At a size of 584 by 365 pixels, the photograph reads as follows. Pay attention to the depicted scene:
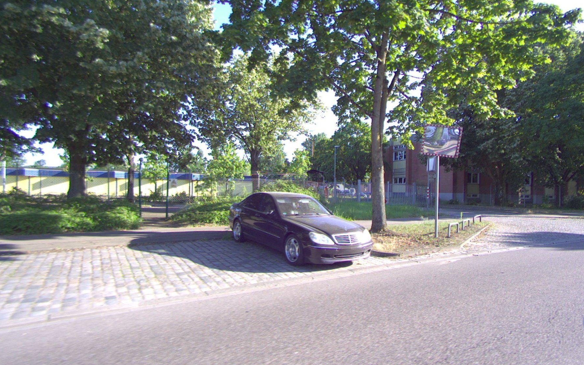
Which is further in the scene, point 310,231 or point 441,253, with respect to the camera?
point 441,253

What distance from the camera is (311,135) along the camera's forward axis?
18283 millimetres

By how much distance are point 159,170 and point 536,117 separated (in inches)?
1566

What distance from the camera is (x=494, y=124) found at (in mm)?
28129

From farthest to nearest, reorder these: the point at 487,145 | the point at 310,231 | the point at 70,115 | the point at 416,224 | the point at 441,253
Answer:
the point at 487,145, the point at 416,224, the point at 70,115, the point at 441,253, the point at 310,231

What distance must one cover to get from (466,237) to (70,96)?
1398cm

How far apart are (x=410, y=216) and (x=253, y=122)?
9418mm

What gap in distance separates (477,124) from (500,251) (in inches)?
1007

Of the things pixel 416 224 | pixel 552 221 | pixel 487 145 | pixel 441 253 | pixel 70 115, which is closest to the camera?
pixel 441 253

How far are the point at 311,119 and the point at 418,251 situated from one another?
11186mm

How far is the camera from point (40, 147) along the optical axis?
23.1m

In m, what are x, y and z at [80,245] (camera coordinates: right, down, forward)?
(-5.16, 1.47, 7.73)

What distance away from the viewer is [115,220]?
10.7m

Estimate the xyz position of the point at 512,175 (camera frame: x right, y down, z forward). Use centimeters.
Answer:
(2032, -64, 3008)

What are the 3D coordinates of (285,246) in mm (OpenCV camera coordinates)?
(-154, 1341, 7002)

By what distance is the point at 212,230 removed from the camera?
10.4m

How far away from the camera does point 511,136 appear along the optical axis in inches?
961

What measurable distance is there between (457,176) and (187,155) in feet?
123

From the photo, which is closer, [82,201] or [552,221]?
[82,201]

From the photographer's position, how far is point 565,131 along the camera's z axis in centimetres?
2134

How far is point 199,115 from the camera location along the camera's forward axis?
60.2 feet

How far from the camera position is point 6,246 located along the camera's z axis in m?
7.04

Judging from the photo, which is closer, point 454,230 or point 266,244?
point 266,244
